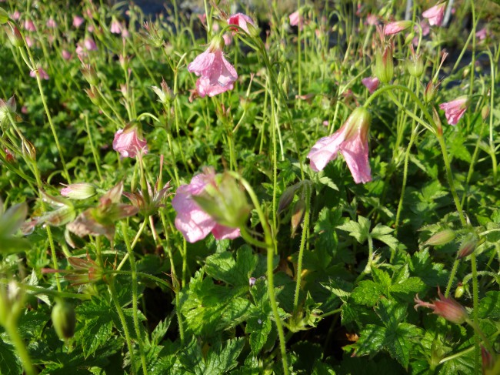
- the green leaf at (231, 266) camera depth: 26.5 cm
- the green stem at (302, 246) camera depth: 23.7 cm
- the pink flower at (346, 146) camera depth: 20.6 cm
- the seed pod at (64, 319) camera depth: 17.2 cm
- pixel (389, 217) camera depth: 33.3 cm
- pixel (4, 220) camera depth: 16.3 cm
